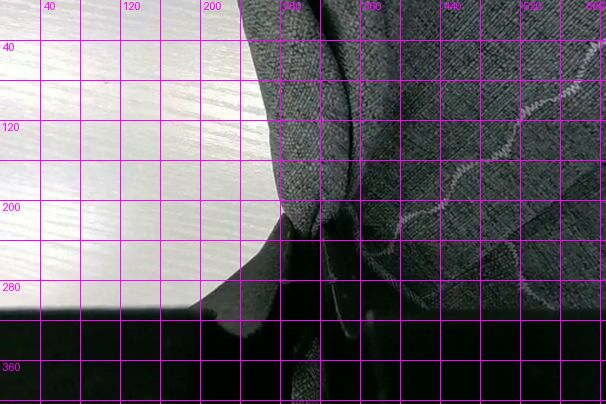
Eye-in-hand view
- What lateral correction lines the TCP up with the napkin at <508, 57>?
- 54 mm right.
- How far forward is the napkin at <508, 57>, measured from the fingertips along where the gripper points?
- 22 mm.
